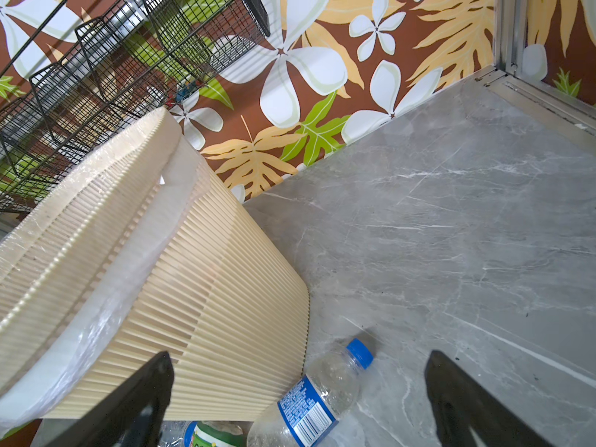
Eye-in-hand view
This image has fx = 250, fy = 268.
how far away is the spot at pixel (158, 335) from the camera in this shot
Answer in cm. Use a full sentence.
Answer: The camera is separated from the spot at pixel (158, 335) by 17.4 cm.
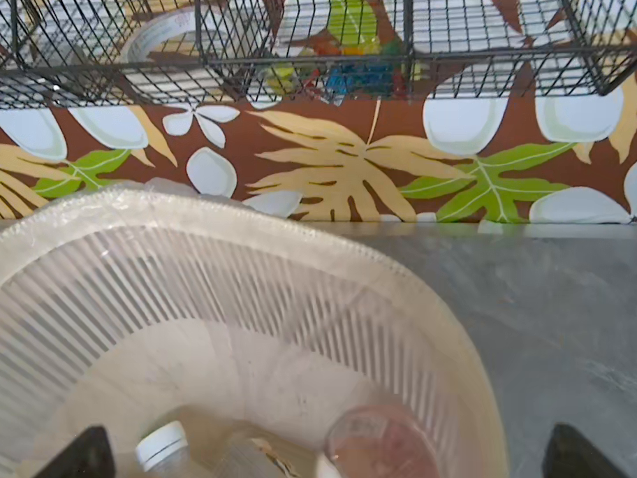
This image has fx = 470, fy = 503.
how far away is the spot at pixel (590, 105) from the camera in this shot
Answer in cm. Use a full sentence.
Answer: The camera is separated from the spot at pixel (590, 105) by 43.7 cm.
